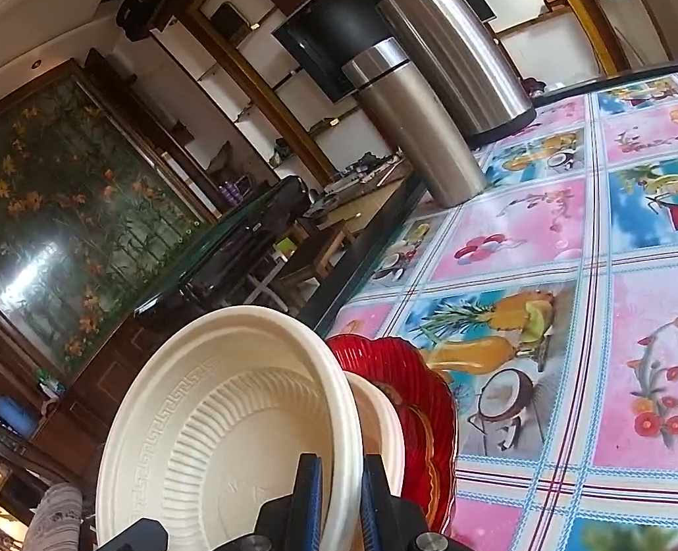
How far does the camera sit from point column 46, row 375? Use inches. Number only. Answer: 85.7
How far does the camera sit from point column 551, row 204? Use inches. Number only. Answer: 11.7
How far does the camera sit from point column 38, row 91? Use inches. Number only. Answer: 96.9
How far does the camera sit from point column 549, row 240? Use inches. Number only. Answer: 10.3
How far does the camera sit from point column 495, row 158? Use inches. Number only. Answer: 17.9
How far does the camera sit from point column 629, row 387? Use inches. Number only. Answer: 5.5
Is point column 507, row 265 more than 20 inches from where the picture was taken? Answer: no
